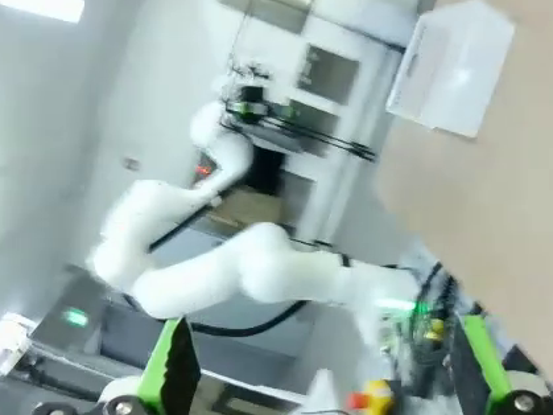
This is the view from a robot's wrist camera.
### For this image, determine the depth of the surface at (x=308, y=190). I need it in feet. Number only.
14.0

### depth of the surface at (x=508, y=303)
I need it in feet. Number only.
1.6

### How far is the surface at (x=182, y=78) to the surface at (x=395, y=19), in feet? Number only.
6.0

